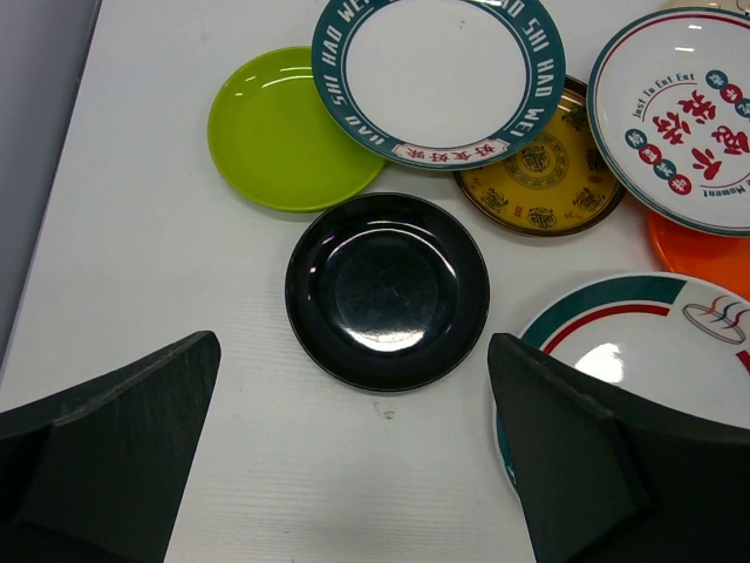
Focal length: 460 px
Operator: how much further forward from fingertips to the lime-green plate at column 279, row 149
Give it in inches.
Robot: 9.7 inches
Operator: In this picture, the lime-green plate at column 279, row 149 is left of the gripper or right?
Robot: Left
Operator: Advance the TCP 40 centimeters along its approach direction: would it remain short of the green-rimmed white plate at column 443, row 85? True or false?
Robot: False
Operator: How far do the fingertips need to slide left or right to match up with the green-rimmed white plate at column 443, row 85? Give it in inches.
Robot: Right by 2.5 inches
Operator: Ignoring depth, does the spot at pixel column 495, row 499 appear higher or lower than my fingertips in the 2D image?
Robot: Lower
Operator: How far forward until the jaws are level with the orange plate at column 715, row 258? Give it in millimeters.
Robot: 164 millimeters
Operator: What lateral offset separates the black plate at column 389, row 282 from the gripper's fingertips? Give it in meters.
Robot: Right by 0.019 meters
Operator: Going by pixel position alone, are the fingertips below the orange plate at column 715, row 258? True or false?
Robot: True
